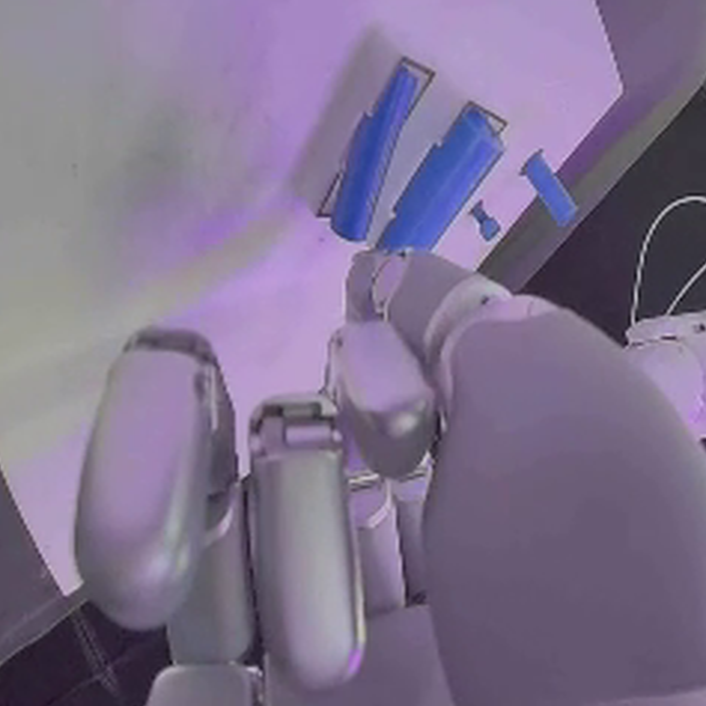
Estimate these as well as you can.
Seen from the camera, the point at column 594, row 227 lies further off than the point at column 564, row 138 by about 38.9 centimetres.
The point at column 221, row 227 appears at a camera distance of 13.5 centimetres.
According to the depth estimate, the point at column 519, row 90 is 17.6 centimetres from the camera.
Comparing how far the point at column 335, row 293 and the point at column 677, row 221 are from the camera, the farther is the point at column 677, row 221.
